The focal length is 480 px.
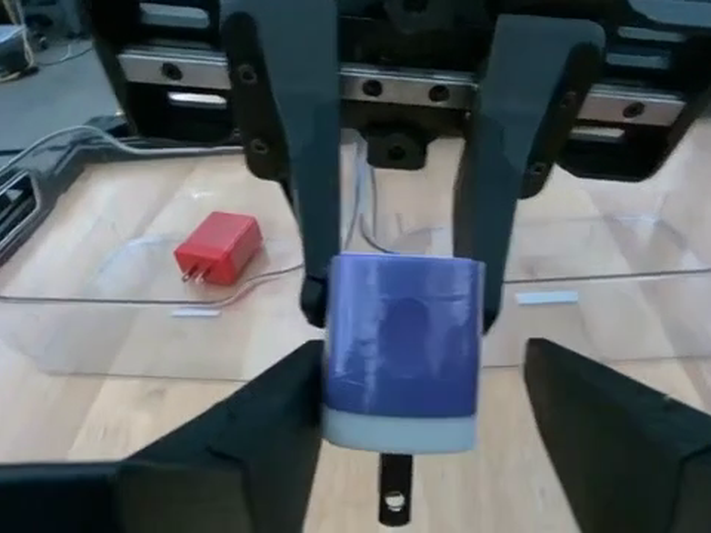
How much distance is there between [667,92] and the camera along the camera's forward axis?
0.14 meters

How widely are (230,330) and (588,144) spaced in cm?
23.3

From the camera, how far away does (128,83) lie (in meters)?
0.15

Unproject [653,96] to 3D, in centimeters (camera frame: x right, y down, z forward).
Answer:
(9.2, -5.2, 14.2)

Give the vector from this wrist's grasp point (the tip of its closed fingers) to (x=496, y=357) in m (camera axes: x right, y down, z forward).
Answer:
(0.074, 0.038, 0.190)

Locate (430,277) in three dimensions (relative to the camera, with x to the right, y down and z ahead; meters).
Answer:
(0.014, 0.002, 0.092)

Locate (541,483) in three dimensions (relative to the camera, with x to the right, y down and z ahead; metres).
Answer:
(0.098, 0.115, 0.246)

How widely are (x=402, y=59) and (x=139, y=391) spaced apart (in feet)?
0.92

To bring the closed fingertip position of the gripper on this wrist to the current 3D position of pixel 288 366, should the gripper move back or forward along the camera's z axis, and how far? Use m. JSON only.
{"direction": "back", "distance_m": 0.018}

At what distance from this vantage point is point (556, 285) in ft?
0.83

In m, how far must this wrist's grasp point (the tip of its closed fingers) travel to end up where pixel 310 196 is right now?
0.05

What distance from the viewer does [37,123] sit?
2934 mm

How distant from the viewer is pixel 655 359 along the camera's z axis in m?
0.29

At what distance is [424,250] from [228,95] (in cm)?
25.7

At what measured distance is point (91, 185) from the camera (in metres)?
0.53

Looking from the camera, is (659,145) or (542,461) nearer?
(659,145)

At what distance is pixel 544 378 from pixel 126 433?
288mm

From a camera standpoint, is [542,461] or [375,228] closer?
[542,461]

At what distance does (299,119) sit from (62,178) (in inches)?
19.88

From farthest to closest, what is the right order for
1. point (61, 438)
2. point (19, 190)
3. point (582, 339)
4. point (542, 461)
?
1. point (19, 190)
2. point (61, 438)
3. point (582, 339)
4. point (542, 461)

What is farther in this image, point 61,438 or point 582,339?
point 61,438

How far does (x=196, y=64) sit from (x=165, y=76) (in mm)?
12

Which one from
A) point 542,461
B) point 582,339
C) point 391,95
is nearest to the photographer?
point 391,95

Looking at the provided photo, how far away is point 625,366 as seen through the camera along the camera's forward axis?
29.0 centimetres

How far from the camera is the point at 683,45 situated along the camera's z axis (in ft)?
0.43

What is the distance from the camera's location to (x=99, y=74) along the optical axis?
348.6 cm

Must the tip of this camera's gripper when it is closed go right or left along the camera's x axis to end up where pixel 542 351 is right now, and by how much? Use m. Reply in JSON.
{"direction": "right", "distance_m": 0.023}
